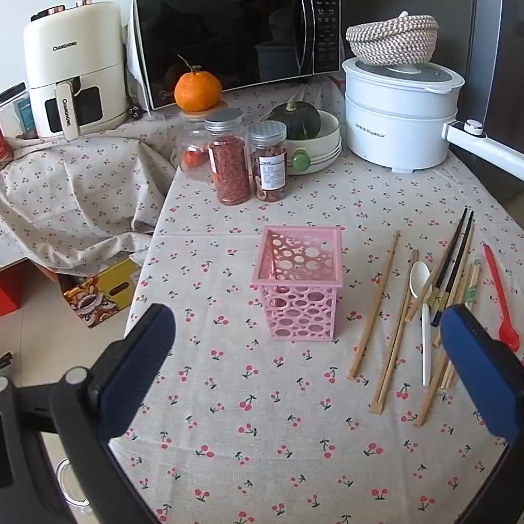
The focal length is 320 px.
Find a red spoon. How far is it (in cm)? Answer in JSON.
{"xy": [508, 332], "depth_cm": 29.9}
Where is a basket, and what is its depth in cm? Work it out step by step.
Position in the image: (298, 266)
Edge pixels: (296, 339), (297, 226)
Size in the image = sqrt((297 - 296)**2 + (339 - 226)**2) = 113 px
Physical size ~ 11.7 cm
Depth = focal length * physical size / size in the image = 320 * 11.7 / 113 = 33.1 cm
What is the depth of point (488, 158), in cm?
46.4
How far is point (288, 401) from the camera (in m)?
0.265
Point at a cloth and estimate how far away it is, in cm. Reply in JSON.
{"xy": [252, 446], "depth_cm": 22.7}
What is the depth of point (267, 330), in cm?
33.1
